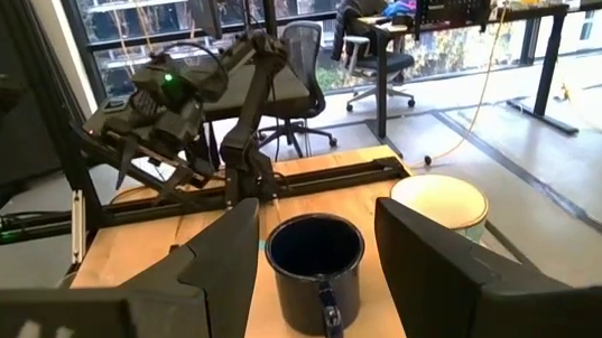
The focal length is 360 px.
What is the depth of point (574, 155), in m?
2.671
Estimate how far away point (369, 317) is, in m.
0.391
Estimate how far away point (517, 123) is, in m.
3.254
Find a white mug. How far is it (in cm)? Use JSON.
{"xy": [440, 204], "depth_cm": 36.3}
